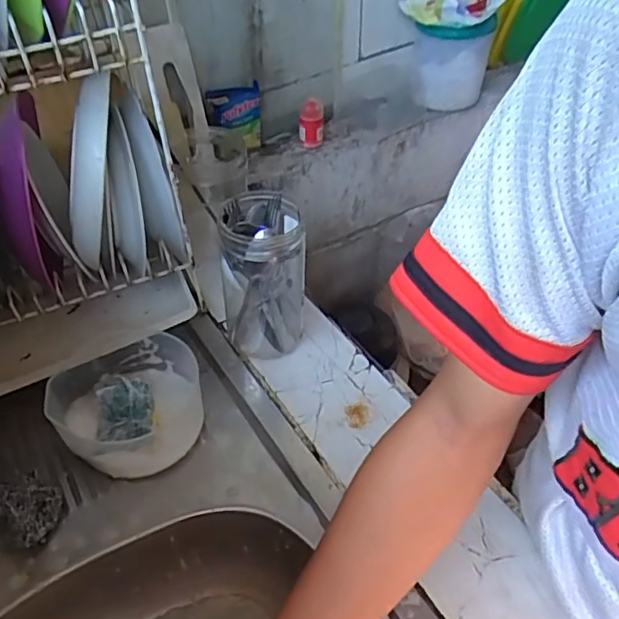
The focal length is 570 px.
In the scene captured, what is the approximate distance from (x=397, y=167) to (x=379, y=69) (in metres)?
0.189

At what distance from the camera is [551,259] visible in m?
0.273

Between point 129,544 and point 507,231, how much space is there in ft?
1.413

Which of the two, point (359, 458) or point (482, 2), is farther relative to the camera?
point (482, 2)

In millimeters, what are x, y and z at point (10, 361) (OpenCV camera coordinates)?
(-350, 60, 638)

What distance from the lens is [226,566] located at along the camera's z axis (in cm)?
58.1

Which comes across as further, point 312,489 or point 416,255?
point 312,489

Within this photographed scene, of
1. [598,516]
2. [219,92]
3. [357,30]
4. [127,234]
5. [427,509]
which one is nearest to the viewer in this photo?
[598,516]

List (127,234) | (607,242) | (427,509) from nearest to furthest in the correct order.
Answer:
(607,242)
(427,509)
(127,234)

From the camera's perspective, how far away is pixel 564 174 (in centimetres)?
24.8

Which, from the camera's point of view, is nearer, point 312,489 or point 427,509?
point 427,509

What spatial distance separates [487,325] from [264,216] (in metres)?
0.345

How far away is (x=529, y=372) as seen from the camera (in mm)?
316

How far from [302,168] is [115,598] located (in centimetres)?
74.9

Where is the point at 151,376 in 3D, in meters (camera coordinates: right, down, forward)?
(-0.181, 0.076, 0.635)

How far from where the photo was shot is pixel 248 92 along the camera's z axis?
98.2 centimetres

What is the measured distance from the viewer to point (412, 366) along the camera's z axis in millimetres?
1054

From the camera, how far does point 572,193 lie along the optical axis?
9.71 inches

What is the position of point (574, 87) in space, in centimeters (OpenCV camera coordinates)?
(10.0, -8.4, 23.0)

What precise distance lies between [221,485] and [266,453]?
5.6cm

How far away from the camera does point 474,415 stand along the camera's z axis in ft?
1.216

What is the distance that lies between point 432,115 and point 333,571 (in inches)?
38.13

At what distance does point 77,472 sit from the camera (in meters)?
0.564
